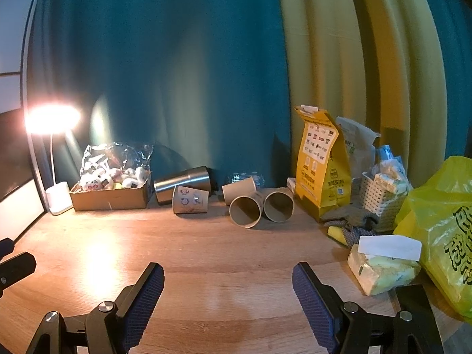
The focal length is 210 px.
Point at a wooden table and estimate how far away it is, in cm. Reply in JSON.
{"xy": [231, 258], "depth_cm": 37.7}
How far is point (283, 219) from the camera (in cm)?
47.8
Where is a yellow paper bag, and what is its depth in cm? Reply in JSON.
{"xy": [321, 163], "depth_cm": 41.9}
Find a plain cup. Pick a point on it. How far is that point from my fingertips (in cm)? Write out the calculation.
Where the fingertips would meet: pixel (230, 266), depth ~ 12.9 cm
Plain cup: pixel (240, 188), depth ~ 52.7 cm
Ahead = object depth - fingertip depth = 52.7 - 12.9 = 39.8 cm
Right of the fingertips ~ 2.8 cm
Down from the fingertips ~ -8.6 cm
Distance = sqrt(ahead**2 + right**2 + down**2) = sqrt(39.8**2 + 2.8**2 + (-8.6)**2) = 40.8 cm
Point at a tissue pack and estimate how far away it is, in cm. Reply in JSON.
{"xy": [384, 268], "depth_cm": 25.4}
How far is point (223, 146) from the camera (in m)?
0.590
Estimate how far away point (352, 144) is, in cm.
45.1
